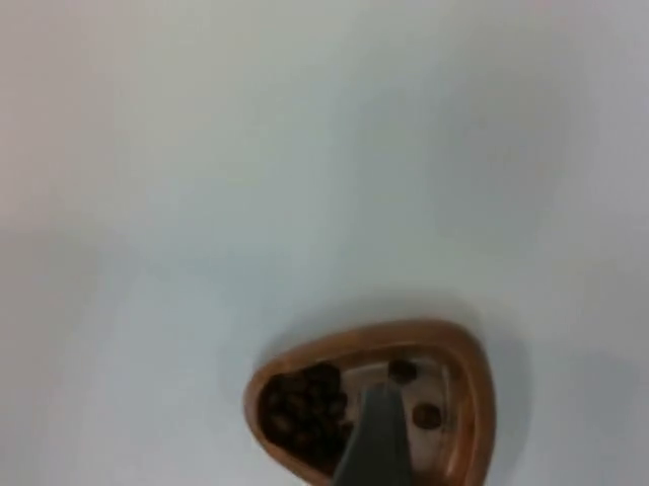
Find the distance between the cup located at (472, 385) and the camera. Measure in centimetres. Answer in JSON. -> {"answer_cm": 22.8}
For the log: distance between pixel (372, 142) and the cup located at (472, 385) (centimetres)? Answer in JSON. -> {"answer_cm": 10.4}
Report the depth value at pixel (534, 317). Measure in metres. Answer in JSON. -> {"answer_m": 0.244}
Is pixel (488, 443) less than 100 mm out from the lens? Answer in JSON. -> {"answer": false}
